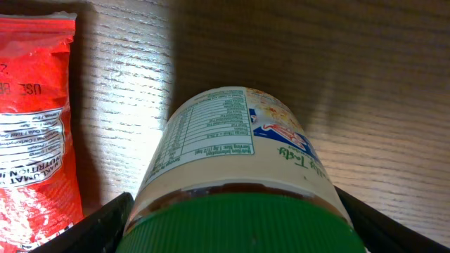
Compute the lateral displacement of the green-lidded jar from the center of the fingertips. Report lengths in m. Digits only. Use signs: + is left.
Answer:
-0.004
